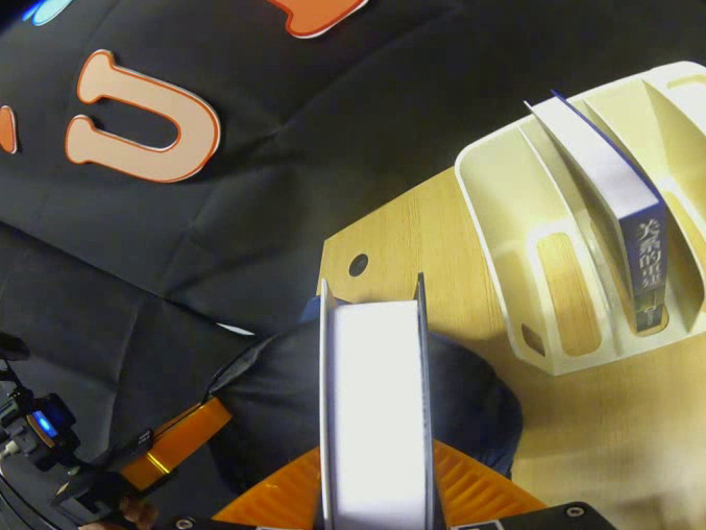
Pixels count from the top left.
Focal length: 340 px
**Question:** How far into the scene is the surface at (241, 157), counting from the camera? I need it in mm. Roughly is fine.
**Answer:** The depth is 511 mm.

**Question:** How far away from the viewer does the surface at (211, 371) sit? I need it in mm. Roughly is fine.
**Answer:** Looks like 857 mm.

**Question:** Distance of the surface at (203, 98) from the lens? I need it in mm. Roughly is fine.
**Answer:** About 373 mm from the camera.

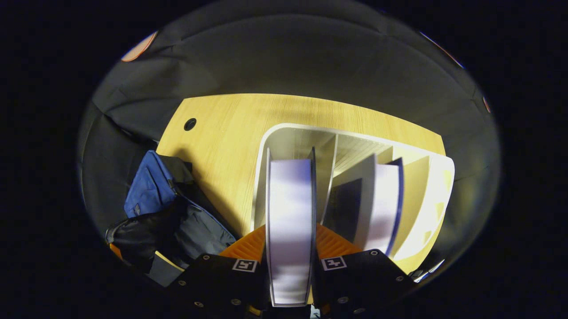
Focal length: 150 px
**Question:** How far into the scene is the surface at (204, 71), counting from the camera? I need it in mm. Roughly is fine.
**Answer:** The depth is 239 mm.

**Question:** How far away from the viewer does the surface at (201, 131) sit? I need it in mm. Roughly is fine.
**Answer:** Looks like 372 mm.

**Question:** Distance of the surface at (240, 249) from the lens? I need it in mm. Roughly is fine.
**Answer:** About 92 mm from the camera.

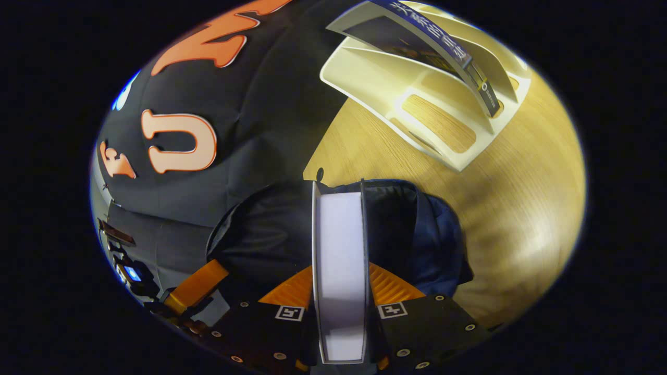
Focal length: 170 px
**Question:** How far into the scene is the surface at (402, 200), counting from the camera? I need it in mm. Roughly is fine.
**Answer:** The depth is 235 mm.

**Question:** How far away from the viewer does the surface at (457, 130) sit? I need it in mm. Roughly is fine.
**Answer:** Looks like 189 mm.

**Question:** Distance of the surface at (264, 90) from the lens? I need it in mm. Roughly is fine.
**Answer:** About 322 mm from the camera.

